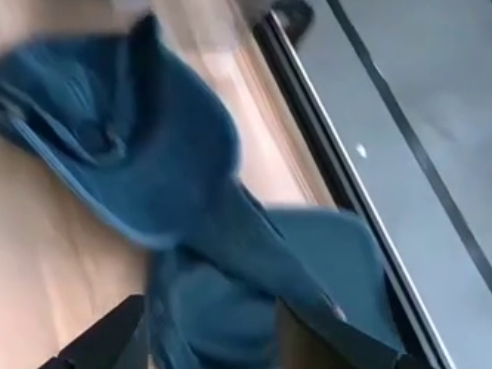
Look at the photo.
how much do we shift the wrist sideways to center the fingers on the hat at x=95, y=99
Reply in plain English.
3.1 in left.
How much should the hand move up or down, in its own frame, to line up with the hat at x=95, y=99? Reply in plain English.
Roughly 0.8 in up.
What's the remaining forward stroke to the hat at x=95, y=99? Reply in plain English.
Close to 12.3 in.
